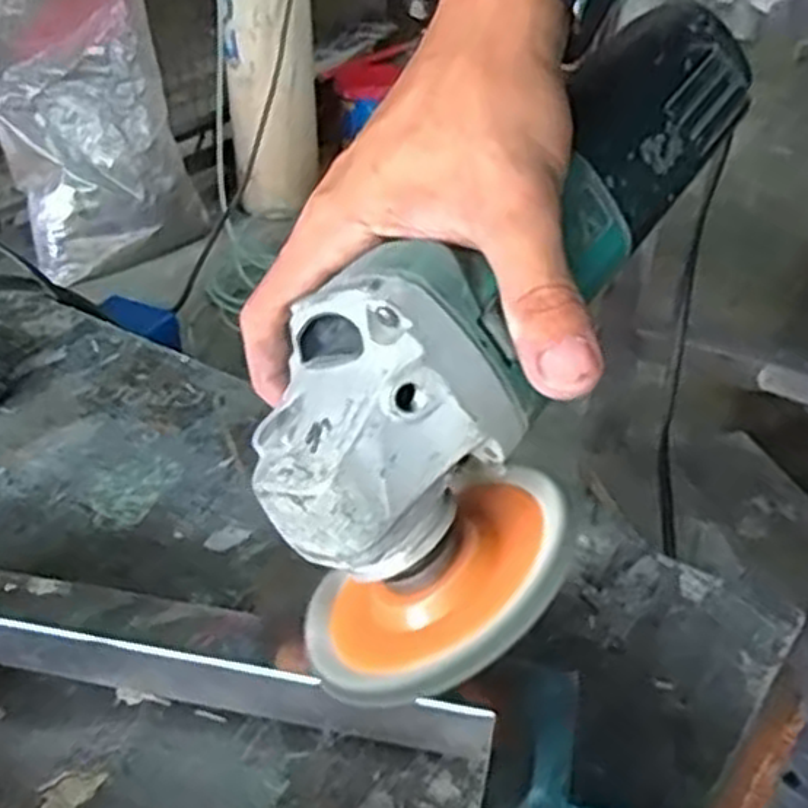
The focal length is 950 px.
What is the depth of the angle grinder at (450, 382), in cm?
31.3
